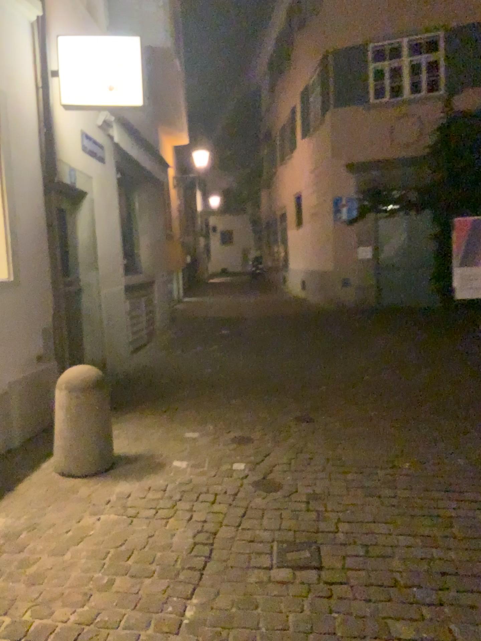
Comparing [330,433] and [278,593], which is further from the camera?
[330,433]

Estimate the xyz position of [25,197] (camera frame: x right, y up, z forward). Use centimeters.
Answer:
(-164, 89, 412)

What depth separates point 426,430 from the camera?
14.1ft

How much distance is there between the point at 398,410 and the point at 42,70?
4181 millimetres

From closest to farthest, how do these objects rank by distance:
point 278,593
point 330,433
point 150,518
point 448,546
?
point 278,593
point 448,546
point 150,518
point 330,433

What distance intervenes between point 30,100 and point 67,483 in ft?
9.37

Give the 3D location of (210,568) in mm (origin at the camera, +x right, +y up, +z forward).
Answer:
(-135, -1182, 2496)

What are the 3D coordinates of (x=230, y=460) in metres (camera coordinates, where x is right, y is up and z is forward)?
(-0.06, -1.03, 3.78)

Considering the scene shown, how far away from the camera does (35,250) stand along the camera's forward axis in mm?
4223

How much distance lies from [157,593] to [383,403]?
3.19m

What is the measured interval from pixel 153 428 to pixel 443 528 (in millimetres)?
2402

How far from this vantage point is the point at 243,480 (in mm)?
3449

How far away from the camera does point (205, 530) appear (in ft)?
9.27

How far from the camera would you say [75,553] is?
2596 mm

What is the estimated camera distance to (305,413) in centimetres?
480

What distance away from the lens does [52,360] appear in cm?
463

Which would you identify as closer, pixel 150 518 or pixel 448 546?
pixel 448 546

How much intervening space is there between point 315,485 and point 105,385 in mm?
1524

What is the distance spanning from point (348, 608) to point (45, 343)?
316 centimetres

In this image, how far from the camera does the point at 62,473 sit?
3.47 m

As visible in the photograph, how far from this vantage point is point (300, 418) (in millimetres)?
4684

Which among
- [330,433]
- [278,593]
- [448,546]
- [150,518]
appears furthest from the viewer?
[330,433]
